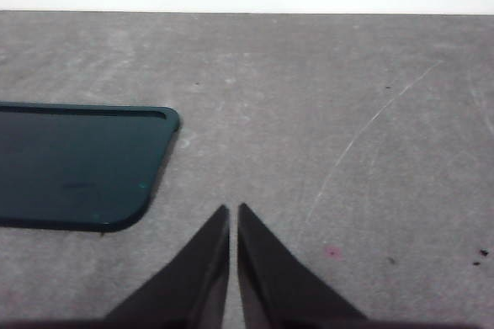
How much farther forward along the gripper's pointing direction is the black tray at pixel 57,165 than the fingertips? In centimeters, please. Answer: 19.0
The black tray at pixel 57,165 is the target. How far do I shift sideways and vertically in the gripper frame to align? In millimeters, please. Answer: left 150 and down 78
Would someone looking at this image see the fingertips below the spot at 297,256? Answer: no
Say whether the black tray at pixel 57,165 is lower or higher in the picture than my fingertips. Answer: higher
